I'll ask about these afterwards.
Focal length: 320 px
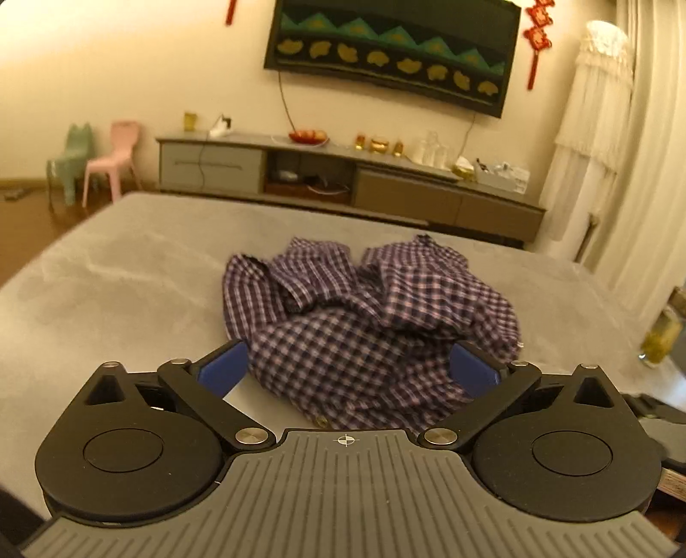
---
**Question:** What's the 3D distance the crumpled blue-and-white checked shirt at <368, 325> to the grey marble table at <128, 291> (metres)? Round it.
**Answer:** I'd say 0.4 m.

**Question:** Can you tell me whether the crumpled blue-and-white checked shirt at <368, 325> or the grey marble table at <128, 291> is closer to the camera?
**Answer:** Closer: the crumpled blue-and-white checked shirt

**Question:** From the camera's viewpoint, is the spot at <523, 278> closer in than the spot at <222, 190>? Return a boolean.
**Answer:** True

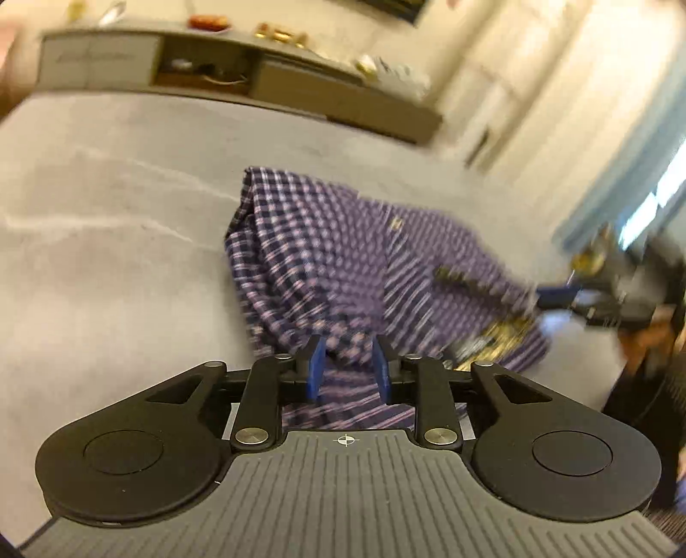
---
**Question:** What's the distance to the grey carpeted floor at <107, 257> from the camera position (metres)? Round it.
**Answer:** 0.2 m or so.

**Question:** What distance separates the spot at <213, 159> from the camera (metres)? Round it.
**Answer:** It's roughly 0.3 m from the lens.

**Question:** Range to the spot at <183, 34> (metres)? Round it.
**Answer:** The depth is 1.0 m.

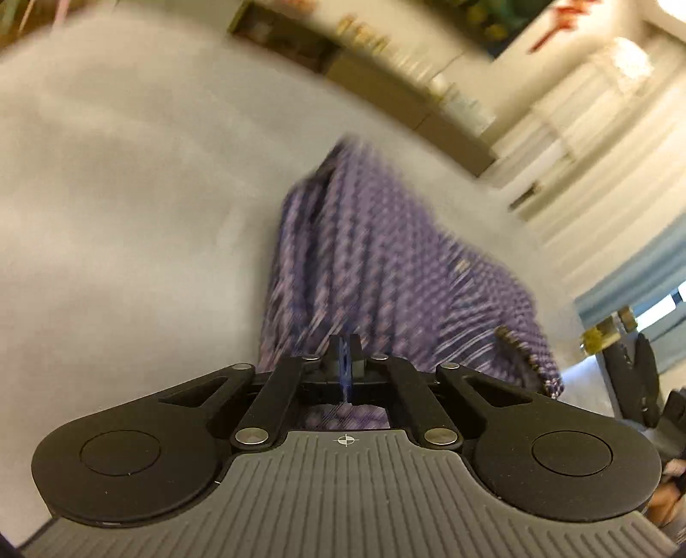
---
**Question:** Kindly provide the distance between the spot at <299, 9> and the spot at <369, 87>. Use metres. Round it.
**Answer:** I get 0.6 m.

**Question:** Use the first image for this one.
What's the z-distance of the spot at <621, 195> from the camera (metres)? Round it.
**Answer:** Depth: 1.5 m.

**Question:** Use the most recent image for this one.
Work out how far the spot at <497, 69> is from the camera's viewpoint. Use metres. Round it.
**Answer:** It's roughly 1.6 m from the lens.

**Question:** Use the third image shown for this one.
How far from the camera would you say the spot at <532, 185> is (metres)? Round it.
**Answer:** The depth is 1.9 m.

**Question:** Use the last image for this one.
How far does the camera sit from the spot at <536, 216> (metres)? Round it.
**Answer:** Roughly 1.9 m from the viewpoint.

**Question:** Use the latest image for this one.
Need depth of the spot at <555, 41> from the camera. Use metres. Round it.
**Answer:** Somewhere near 1.4 m.

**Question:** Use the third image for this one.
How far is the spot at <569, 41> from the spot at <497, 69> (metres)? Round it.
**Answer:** About 0.7 m, straight-line.

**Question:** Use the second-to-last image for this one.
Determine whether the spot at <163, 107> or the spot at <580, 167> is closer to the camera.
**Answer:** The spot at <163, 107>.

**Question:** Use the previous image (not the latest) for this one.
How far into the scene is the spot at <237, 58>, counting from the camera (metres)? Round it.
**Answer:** The camera is 1.3 m from the spot at <237, 58>.

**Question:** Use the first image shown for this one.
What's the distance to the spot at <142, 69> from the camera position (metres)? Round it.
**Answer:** The camera is 1.5 m from the spot at <142, 69>.

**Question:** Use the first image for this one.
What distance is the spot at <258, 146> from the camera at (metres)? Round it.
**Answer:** Close to 1.5 m.

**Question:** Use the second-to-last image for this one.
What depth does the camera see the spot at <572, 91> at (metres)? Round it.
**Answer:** Its depth is about 1.4 m.

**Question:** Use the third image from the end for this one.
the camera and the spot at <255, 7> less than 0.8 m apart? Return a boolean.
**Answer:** False

